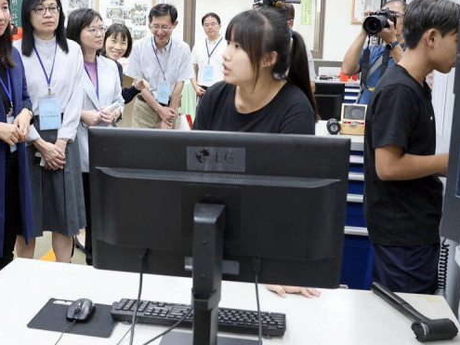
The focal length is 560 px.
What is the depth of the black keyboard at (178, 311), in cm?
129.2
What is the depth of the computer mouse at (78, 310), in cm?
131.6
